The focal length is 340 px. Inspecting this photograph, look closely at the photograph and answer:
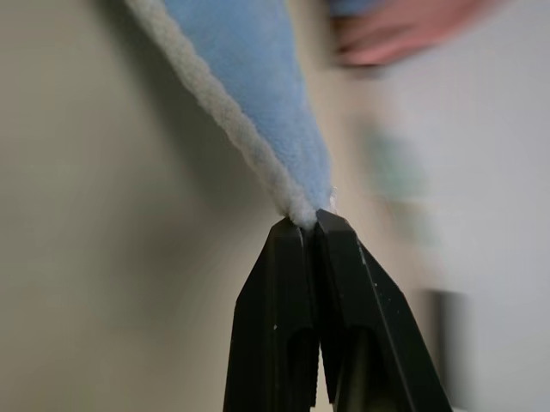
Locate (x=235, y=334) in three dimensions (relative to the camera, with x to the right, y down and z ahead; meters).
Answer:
(-0.006, 0.023, 0.060)

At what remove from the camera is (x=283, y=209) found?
0.087 metres

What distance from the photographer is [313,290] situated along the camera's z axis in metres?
0.070

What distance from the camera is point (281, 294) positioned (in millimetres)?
62

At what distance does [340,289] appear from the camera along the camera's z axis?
63mm

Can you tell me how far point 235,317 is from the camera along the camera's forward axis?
62 millimetres

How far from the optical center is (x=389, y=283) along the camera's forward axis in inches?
2.62

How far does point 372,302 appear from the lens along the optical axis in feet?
0.201

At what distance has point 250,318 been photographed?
0.201ft

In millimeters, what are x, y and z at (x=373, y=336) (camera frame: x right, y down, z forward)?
(18, 23, 58)

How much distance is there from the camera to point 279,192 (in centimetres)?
8.8

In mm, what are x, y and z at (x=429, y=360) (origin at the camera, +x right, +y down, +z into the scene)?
(27, 26, 56)
